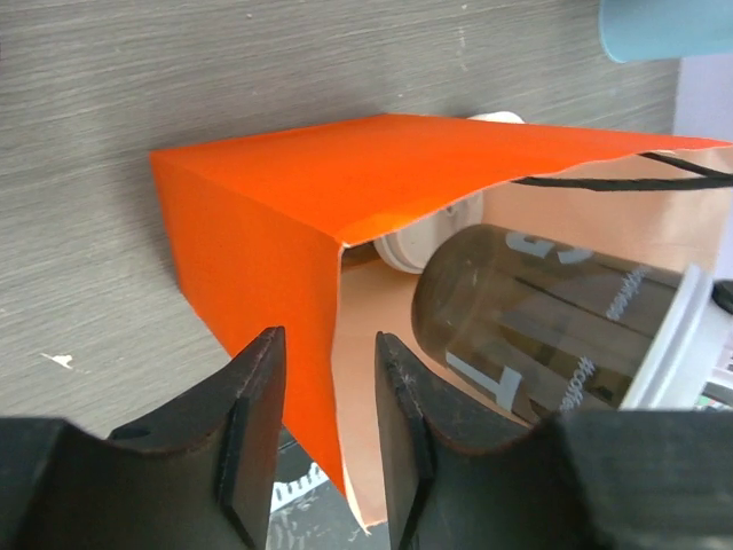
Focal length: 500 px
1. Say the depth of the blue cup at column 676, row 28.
19.9 inches.
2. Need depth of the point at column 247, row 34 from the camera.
14.0 inches.
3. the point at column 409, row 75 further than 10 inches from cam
Yes.
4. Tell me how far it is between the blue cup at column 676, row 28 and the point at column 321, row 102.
14.7 inches.
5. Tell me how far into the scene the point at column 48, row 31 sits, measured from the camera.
11.4 inches.
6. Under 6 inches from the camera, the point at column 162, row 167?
No.
